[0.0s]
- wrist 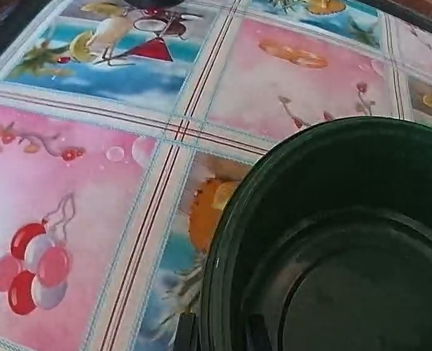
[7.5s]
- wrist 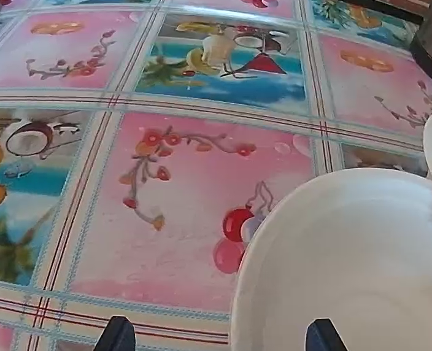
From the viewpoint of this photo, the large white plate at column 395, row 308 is 16.3cm away.
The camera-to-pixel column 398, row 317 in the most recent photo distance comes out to 16.1cm.
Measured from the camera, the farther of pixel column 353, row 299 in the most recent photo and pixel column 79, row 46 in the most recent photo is pixel column 79, row 46 in the most recent photo.
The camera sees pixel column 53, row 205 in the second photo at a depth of 19.4cm.
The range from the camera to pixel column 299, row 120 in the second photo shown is 25.5cm.
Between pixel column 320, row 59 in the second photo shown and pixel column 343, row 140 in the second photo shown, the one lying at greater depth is pixel column 320, row 59 in the second photo shown.
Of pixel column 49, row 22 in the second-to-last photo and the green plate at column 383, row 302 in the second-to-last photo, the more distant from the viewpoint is pixel column 49, row 22 in the second-to-last photo.
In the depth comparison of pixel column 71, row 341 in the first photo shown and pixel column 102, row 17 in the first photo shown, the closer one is pixel column 71, row 341 in the first photo shown.
